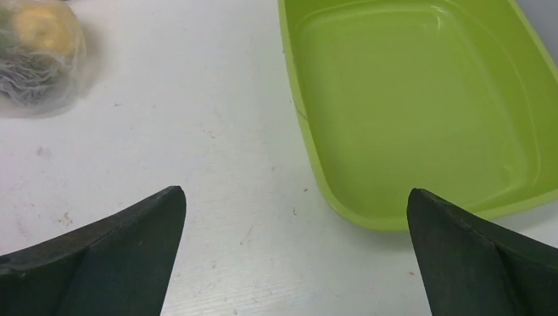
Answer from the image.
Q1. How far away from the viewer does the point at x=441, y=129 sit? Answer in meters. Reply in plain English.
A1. In camera coordinates, the point at x=441, y=129 has a depth of 0.436 m.

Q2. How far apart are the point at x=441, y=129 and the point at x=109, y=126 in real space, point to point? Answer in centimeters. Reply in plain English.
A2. From the point at x=441, y=129 to the point at x=109, y=126 it is 41.1 cm.

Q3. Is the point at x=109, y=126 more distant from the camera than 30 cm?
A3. Yes.

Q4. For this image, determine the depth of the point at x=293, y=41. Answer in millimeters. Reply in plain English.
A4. Relative to the camera, the point at x=293, y=41 sits at a depth of 471 mm.

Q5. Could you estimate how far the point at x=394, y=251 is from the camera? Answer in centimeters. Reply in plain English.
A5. From where the picture was taken, the point at x=394, y=251 is about 38.3 cm away.

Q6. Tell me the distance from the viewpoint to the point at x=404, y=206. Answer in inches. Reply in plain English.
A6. The point at x=404, y=206 lies at roughly 15.7 in from the camera.

